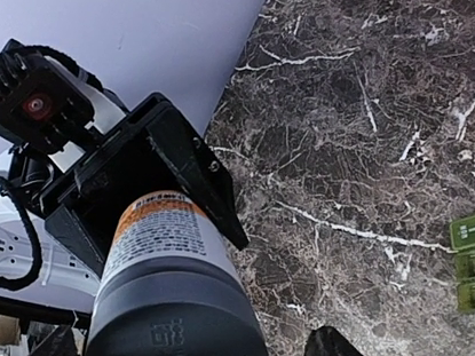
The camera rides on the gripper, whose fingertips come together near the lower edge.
The dark grey round plastic cap at (176, 351) is located 0.6 centimetres from the end effector's fingertips.
